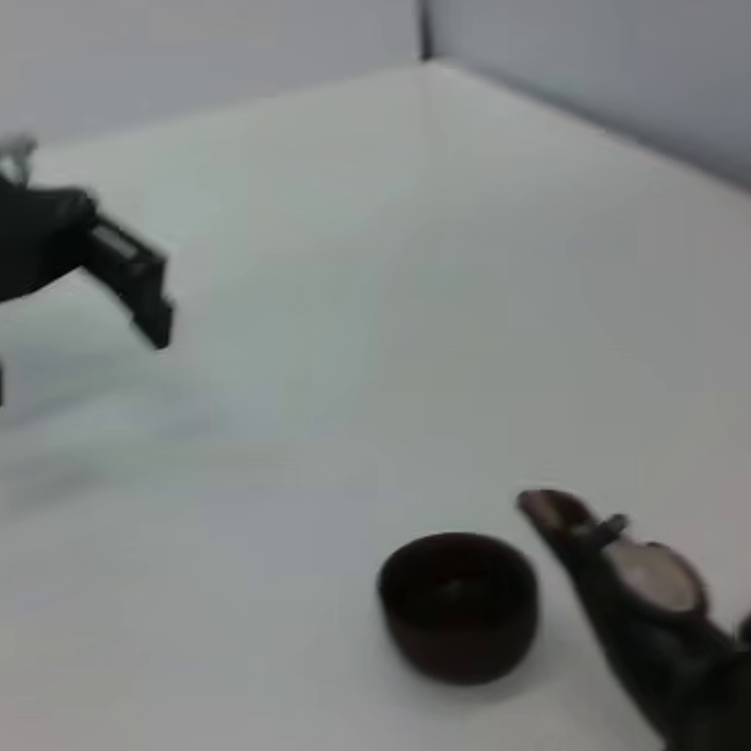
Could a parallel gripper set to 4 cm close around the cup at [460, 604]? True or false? False
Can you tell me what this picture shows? A slightly blurry view of a white surface with a small dark brown bowl on it, dark mechanical gripper-like parts reaching in from the left and lower right, and pale grey walls behind.
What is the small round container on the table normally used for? Holding food or drink
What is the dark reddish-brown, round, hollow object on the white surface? It is a small bowl or cup.
